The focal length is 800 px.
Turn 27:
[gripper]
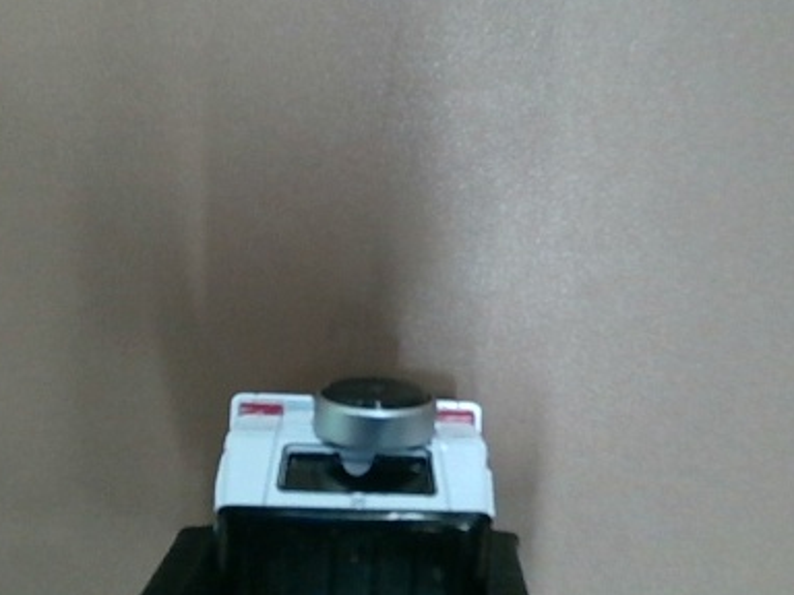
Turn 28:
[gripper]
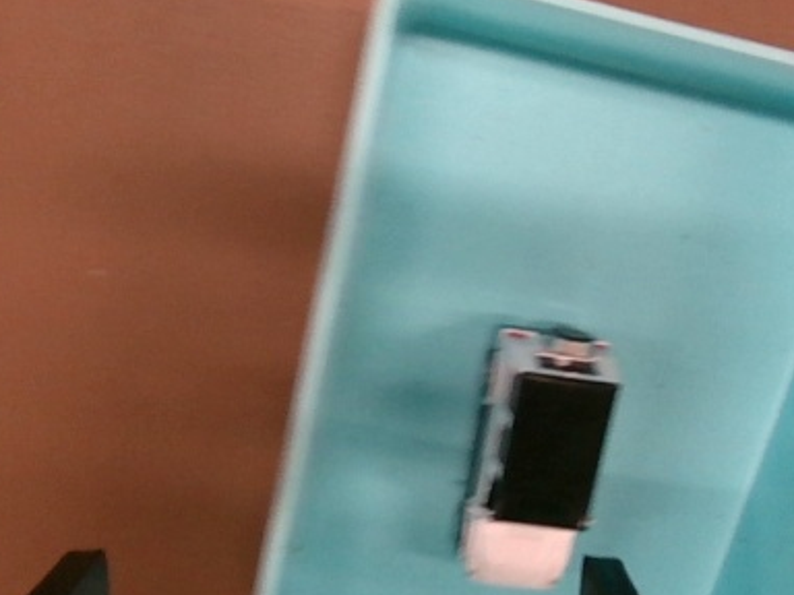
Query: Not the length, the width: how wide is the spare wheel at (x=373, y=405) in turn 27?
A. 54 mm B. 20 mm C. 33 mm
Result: B.
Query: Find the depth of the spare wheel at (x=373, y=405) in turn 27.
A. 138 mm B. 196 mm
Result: A.
